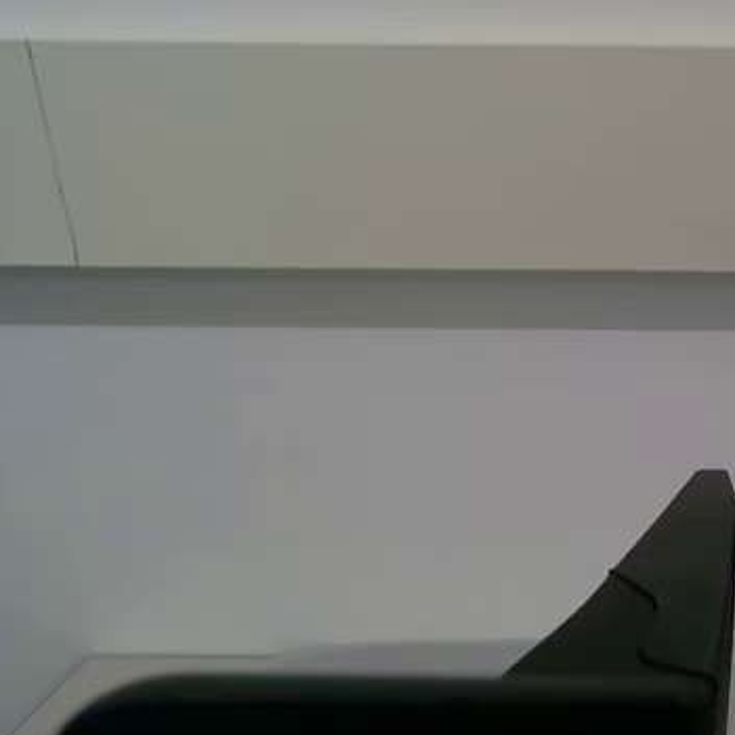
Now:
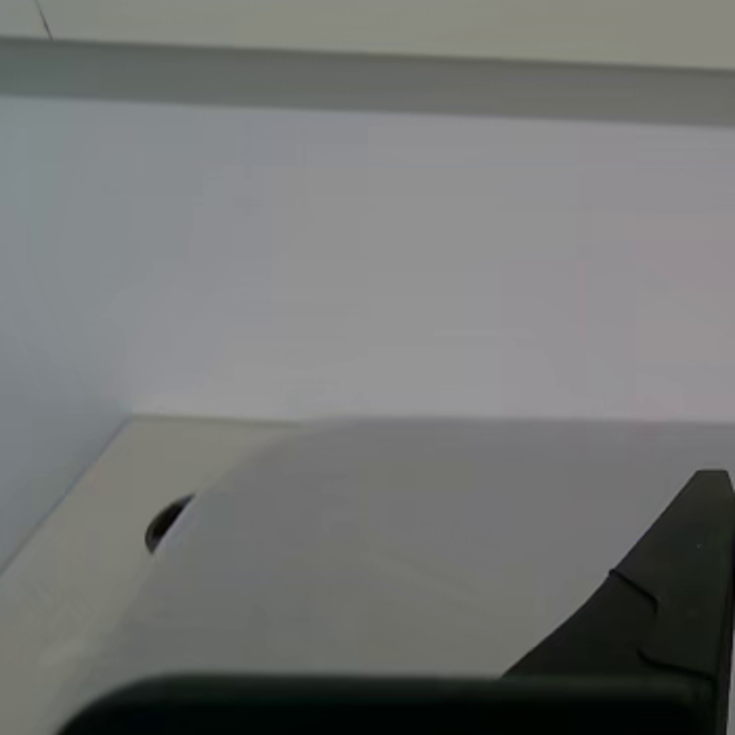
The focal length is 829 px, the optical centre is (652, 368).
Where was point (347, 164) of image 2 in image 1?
[352, 377]
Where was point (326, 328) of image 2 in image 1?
[319, 544]
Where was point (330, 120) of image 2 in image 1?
[339, 336]
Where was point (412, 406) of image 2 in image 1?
[403, 627]
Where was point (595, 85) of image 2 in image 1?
[589, 294]
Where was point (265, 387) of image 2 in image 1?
[251, 611]
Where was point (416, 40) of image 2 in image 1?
[424, 255]
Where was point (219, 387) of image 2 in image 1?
[202, 613]
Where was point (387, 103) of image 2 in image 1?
[394, 318]
